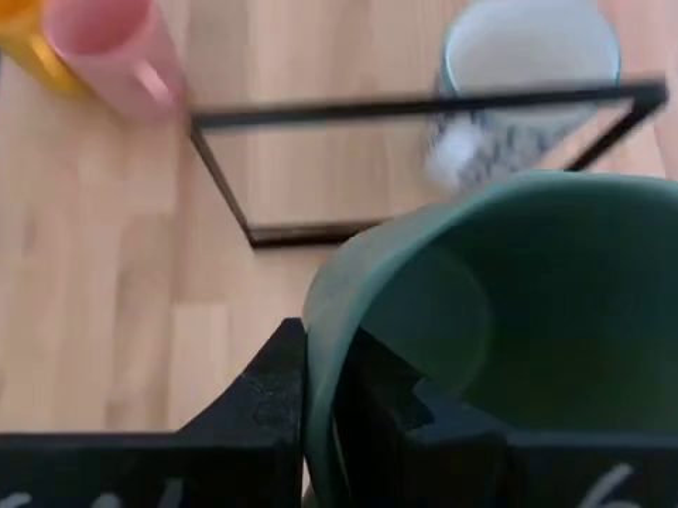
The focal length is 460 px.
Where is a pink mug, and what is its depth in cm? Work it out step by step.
Position in the image: (106, 34)
Edge pixels: (62, 59), (177, 59)
Size in pixels = 177 - 62 = 115 px
Actual size ≈ 9.3 cm
Depth = focal length · actual size / size in pixels = 460 · 9.3 / 115 = 37.2 cm
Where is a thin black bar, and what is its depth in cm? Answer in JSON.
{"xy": [646, 92], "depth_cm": 18.7}
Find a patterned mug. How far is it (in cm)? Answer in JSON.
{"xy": [524, 43], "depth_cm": 23.4}
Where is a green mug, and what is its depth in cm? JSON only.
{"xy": [543, 289], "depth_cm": 13.8}
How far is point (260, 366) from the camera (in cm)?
7.8
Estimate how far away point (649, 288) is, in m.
0.11
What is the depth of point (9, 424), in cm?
36.2
